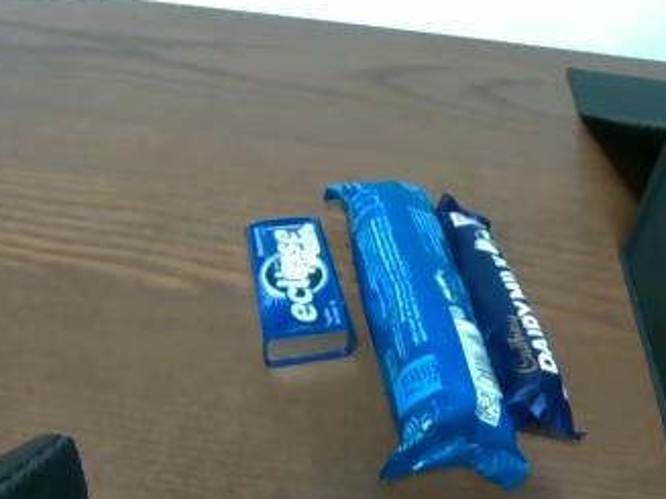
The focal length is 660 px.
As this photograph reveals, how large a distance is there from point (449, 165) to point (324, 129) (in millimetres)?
90

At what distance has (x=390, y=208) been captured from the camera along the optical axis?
0.326 meters

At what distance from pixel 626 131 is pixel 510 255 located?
179mm

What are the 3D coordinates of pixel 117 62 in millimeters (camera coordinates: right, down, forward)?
(-163, -143, 514)

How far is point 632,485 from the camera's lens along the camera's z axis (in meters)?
0.260

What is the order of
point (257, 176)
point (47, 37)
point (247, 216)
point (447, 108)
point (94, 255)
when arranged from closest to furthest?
point (94, 255) < point (247, 216) < point (257, 176) < point (447, 108) < point (47, 37)

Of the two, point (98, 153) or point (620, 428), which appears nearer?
point (620, 428)

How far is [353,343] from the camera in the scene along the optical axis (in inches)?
11.97

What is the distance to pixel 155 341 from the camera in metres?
0.308

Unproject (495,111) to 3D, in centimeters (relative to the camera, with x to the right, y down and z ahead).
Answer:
(12.3, -10.4, 48.8)

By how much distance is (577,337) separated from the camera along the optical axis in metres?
0.320

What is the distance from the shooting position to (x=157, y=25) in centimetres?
56.7

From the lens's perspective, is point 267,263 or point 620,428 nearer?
point 620,428

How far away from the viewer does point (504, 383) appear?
0.268m

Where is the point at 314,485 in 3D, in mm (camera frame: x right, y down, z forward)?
(-7, 91, 258)

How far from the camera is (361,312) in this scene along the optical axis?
1.067ft

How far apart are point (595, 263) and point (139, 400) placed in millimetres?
247

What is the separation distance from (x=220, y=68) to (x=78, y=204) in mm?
185

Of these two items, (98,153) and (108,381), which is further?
(98,153)

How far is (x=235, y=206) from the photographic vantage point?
0.385 m

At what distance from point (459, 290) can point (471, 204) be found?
121mm

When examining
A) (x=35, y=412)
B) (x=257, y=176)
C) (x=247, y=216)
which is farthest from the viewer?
(x=257, y=176)

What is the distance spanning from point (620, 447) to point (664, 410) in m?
0.033
